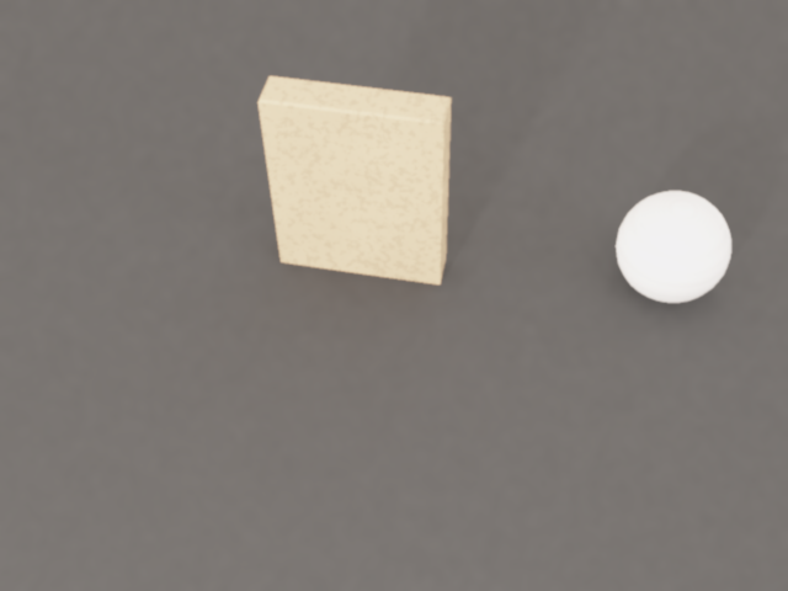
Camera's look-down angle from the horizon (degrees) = 50
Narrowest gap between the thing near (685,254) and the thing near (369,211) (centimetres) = 6.2
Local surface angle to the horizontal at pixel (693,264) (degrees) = 61
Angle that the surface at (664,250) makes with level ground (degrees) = 50
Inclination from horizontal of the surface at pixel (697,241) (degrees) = 38
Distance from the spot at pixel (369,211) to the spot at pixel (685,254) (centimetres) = 11.0
